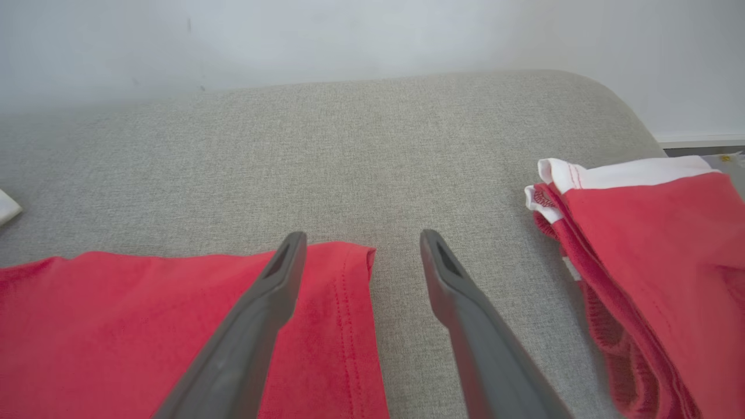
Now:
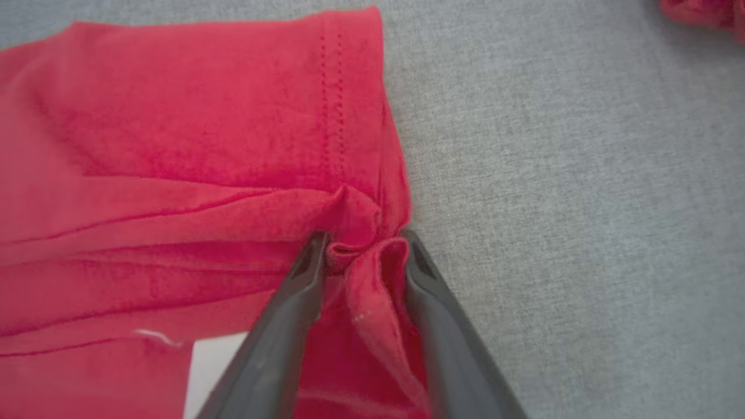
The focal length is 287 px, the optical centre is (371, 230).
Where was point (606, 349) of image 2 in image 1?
out of view
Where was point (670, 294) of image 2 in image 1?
out of view
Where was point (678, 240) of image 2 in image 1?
out of view
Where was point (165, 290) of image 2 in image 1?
out of view
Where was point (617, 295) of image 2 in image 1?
out of view
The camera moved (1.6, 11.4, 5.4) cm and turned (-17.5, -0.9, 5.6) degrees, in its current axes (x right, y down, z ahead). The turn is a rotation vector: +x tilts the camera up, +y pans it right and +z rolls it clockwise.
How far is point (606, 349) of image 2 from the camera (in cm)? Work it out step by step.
Match in image 1: out of view, so can't triangulate
Depth ≈ 9.8 cm
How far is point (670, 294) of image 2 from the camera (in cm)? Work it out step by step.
Match in image 1: out of view, so can't triangulate
Depth ≈ 9.9 cm
